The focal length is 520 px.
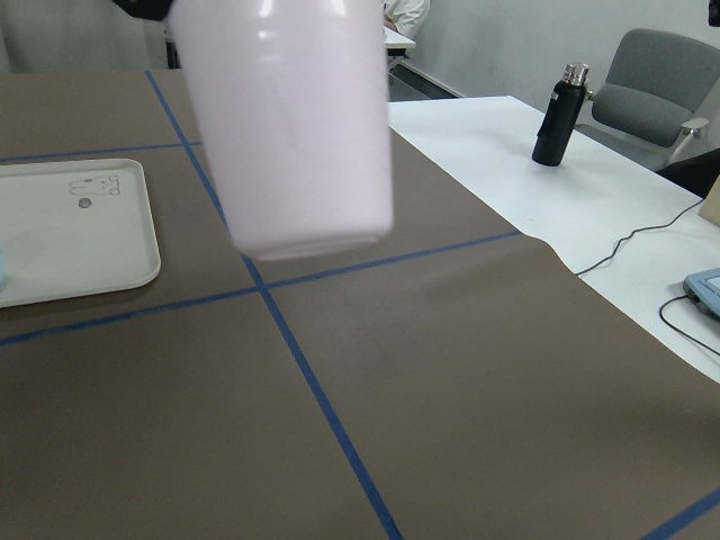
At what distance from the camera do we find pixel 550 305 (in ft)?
2.099

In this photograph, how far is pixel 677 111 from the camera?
2.228 meters

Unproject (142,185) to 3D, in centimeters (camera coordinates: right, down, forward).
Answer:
(-31.4, -11.9, 74.5)

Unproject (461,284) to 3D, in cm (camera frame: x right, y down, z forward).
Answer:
(12.6, 2.0, 65.3)

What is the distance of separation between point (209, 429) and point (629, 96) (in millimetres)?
2518

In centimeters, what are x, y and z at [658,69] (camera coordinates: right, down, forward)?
(131.0, -87.8, 228.4)

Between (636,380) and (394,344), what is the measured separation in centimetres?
25.9

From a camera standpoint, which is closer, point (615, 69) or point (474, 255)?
point (474, 255)

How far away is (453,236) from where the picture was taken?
0.743 m

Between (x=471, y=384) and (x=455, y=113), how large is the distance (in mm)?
1126

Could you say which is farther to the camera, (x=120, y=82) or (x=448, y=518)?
(x=120, y=82)

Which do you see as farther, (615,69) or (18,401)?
(615,69)

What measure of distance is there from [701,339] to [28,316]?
89.9 centimetres

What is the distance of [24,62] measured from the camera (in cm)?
151.3

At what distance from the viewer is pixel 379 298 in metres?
0.612

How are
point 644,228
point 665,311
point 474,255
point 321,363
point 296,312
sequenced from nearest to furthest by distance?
point 321,363
point 296,312
point 474,255
point 665,311
point 644,228

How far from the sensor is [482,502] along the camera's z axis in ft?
1.374

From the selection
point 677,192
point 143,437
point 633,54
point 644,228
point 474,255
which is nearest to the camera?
point 143,437

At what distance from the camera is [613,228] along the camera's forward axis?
1.043 meters

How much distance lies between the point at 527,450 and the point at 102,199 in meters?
0.616

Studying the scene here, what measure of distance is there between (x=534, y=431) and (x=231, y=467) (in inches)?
10.75

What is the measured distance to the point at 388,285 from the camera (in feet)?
2.080

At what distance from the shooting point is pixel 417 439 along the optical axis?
0.460 metres
